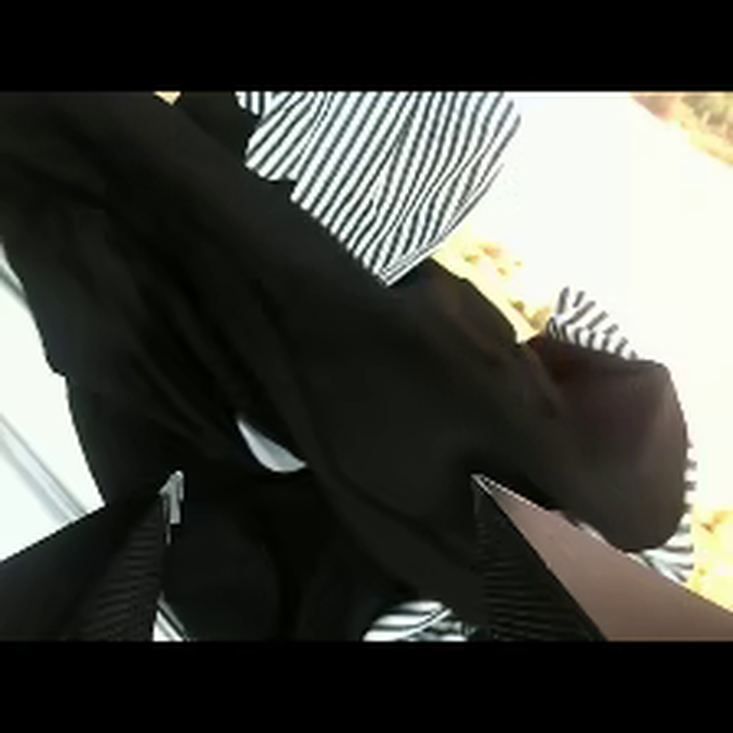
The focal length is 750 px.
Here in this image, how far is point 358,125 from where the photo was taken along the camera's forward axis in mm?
464

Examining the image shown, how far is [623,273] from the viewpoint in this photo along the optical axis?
1.447ft

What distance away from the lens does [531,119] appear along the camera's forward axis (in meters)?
0.467

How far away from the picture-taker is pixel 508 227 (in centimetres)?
46.6

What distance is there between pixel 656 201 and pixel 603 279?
0.176 ft

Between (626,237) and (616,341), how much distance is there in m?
0.066

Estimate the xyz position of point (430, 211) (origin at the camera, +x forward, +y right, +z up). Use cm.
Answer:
(47.3, 7.1, 12.3)

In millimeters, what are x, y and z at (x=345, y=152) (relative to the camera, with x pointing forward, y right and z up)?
(465, 16, 157)

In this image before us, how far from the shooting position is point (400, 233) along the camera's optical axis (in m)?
0.474

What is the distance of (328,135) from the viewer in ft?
1.522

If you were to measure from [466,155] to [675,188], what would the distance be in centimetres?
12.3

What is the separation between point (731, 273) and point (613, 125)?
4.44 inches

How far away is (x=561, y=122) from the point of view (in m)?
0.462

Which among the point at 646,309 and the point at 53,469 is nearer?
the point at 646,309

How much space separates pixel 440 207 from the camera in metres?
0.473

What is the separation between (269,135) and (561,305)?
207 mm

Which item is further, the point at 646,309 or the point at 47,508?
the point at 47,508

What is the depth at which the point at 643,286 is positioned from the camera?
0.436 metres

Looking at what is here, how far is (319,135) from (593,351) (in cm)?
21.1

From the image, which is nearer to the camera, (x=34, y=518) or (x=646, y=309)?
(x=646, y=309)

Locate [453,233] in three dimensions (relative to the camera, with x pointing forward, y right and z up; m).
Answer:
(0.477, 0.086, 0.109)
